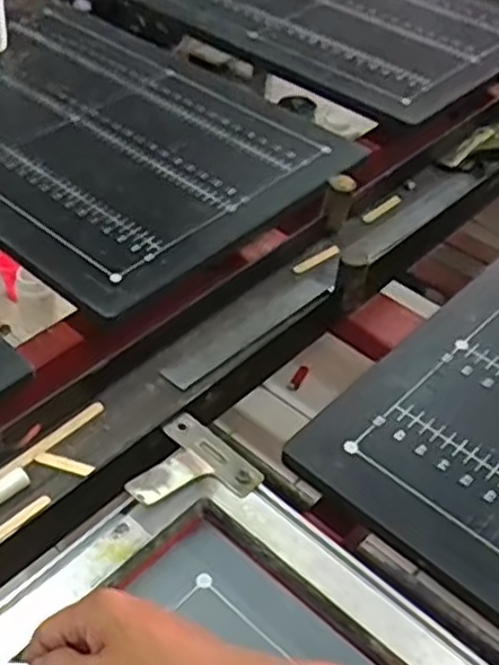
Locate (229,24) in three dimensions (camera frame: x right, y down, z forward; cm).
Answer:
(-3.1, -43.9, 114.4)

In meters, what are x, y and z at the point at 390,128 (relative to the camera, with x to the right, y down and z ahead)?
(0.172, -0.250, 0.991)

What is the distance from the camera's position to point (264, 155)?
902mm

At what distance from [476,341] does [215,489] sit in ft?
0.992

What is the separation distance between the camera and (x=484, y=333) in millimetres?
723

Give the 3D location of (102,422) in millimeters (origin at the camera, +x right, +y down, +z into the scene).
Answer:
(-117, 72, 586)

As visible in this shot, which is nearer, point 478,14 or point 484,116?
point 484,116

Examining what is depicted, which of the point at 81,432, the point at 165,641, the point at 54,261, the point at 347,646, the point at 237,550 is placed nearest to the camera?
the point at 165,641

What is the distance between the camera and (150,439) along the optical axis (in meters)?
0.550

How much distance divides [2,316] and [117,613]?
171.9cm

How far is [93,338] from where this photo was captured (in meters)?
0.718

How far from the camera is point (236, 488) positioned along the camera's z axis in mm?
520

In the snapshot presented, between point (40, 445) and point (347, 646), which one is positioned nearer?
point (347, 646)

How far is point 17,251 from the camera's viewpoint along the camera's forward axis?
73.2 centimetres

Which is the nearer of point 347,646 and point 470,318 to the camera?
point 347,646

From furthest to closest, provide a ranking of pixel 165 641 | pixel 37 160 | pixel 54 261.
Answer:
1. pixel 37 160
2. pixel 54 261
3. pixel 165 641

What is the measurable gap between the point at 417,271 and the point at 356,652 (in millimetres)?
587

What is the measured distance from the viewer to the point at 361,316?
70.9 cm

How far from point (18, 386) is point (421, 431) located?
335 mm

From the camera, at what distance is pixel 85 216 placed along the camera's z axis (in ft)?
2.609

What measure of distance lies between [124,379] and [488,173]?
51.2 centimetres

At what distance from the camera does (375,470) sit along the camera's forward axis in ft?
1.891

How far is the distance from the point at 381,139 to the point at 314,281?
1.104 feet
